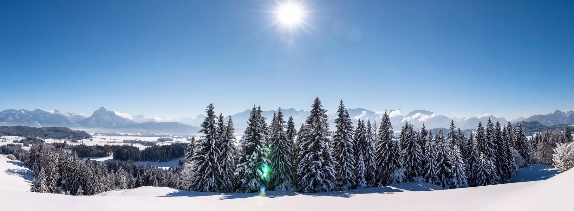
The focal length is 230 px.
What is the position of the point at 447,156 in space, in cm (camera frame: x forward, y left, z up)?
(3315, -2343, -752)

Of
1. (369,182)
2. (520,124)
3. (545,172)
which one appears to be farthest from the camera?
(520,124)

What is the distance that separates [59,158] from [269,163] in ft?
184

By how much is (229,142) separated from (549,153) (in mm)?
90180

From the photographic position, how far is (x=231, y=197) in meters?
18.2

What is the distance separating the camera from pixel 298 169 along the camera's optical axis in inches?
1067

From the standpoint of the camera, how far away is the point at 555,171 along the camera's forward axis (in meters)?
42.0

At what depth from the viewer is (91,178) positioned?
163 ft

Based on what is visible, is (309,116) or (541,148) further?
(541,148)

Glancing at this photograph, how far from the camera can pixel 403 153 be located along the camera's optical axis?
3542 cm

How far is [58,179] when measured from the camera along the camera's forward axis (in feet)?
169

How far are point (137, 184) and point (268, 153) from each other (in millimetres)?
61679

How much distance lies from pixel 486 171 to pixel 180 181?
176ft

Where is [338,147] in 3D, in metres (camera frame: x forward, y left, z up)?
(29.31, -6.55, -5.38)

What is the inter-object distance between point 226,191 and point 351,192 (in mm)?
14280

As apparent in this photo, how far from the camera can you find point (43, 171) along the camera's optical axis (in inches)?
1702

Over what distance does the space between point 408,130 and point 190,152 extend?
33509mm

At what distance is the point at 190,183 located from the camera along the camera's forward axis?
95.4 ft

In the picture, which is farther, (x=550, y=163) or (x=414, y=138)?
(x=550, y=163)

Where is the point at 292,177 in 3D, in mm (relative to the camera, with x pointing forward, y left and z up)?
(29714, -709, -9379)

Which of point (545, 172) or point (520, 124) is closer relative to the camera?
point (545, 172)

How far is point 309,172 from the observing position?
2589cm

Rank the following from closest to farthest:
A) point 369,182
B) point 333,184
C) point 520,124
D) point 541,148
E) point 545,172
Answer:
point 333,184, point 369,182, point 545,172, point 520,124, point 541,148
